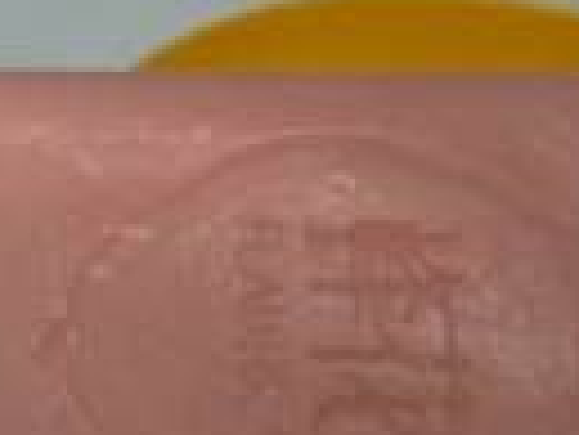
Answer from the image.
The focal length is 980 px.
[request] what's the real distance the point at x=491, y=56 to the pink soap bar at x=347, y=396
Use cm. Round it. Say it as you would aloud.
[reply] Eleven centimetres
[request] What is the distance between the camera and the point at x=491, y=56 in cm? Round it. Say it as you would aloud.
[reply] Seventeen centimetres
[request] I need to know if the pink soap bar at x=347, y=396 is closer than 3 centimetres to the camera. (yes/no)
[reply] No
